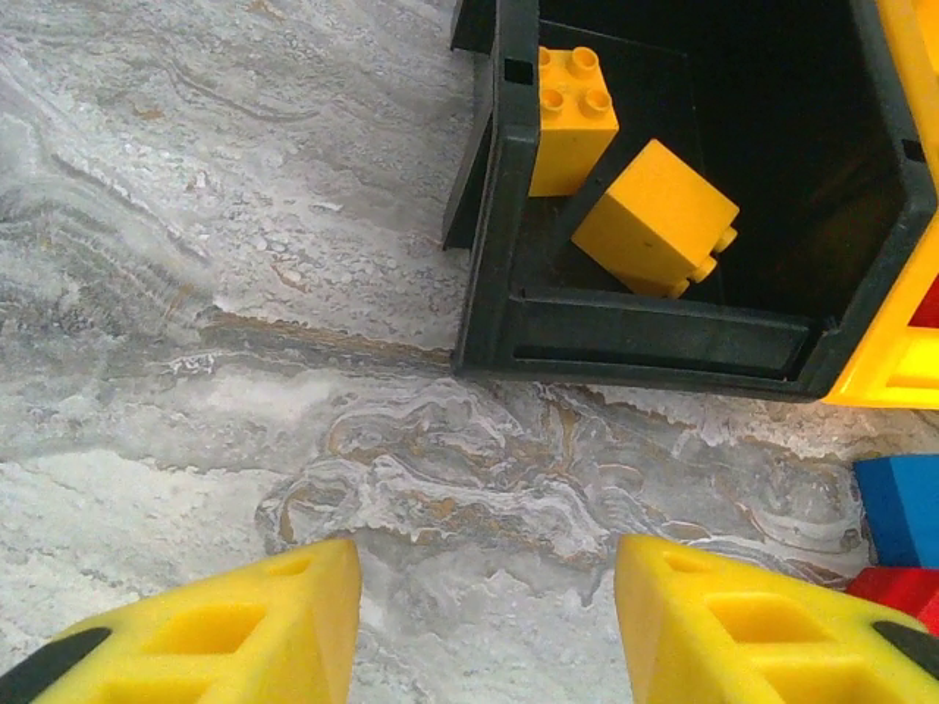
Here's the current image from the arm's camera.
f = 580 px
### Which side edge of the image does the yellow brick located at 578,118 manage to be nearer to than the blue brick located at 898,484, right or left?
left

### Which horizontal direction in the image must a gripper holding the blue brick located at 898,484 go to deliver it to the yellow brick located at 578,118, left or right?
left

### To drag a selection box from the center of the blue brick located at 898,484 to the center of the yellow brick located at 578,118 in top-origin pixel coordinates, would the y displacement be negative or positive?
negative

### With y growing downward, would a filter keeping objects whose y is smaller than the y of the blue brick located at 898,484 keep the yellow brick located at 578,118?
yes

